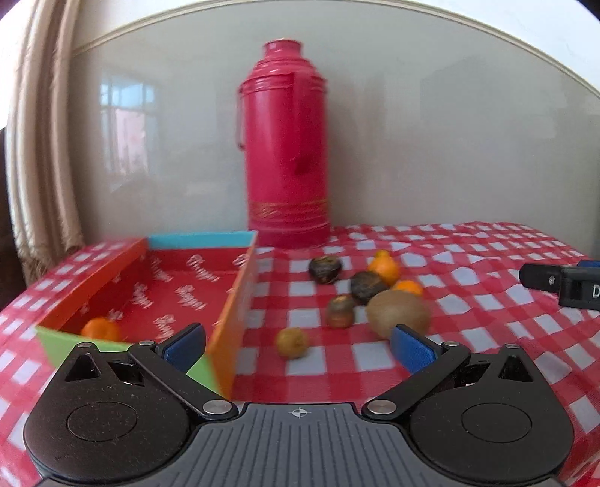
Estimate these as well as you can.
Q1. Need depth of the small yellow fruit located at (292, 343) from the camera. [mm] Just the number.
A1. 215

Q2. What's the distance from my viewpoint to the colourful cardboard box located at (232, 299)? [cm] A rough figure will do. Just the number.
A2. 20

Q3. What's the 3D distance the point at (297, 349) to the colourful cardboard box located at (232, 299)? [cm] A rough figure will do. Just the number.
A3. 7

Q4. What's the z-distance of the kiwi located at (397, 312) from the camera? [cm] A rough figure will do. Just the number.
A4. 22

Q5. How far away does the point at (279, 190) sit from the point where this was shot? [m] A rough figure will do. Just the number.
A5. 0.42

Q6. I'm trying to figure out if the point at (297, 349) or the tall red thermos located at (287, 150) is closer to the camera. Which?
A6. point at (297, 349)

